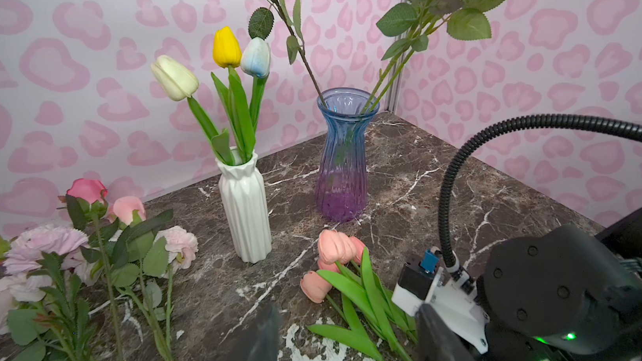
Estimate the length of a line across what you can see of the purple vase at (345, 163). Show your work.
Actual span ≈ 23.4 cm
Endpoints: (344, 221), (348, 87)
Span in the image = sqrt((348 - 344)^2 + (221 - 87)^2) = 134 px
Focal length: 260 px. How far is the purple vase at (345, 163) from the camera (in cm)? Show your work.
Distance from the camera = focal length * actual span / span in the image = 260 * 23.4 / 134 = 45.4 cm
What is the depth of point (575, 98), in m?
0.586
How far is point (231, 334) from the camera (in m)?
0.357
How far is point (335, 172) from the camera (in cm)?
46.3
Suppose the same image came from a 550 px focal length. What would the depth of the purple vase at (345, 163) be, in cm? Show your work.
Distance from the camera = focal length * actual span / span in the image = 550 * 23.4 / 134 = 96.0 cm
